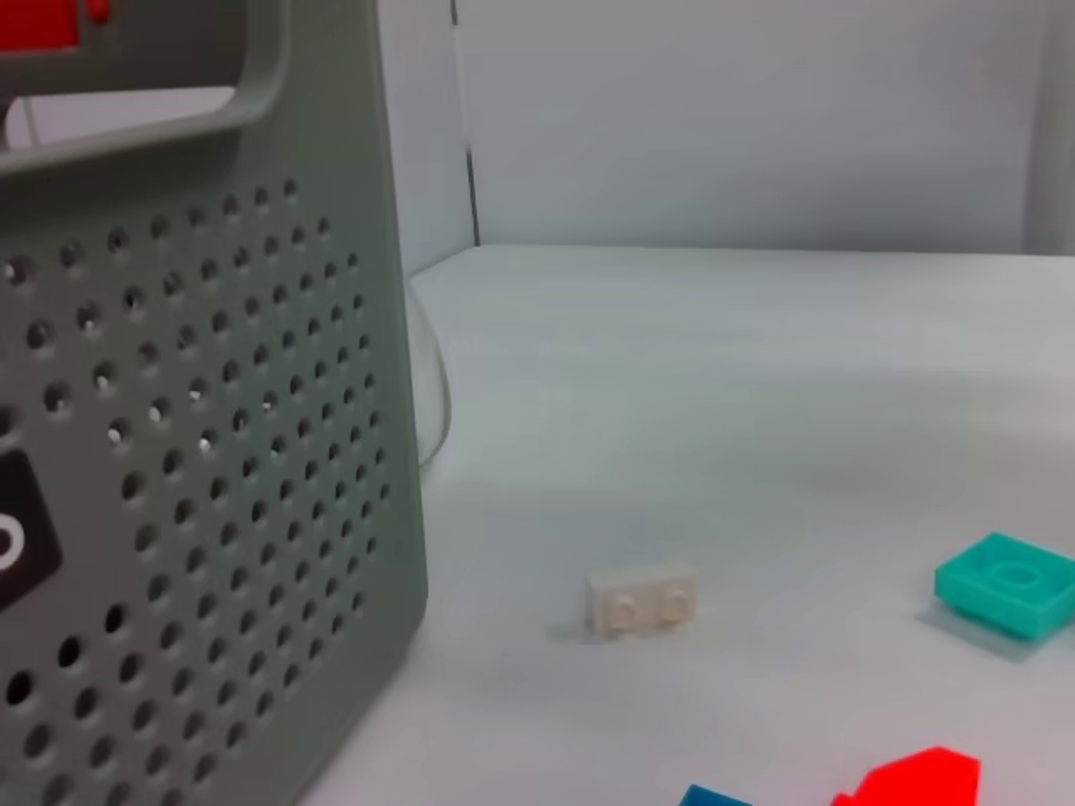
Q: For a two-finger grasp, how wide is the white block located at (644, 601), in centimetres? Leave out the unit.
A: 1.8
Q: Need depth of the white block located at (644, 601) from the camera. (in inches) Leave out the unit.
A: 11.8
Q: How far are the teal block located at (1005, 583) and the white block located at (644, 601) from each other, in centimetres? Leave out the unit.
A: 10.1
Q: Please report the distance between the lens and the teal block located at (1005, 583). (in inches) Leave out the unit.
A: 11.5
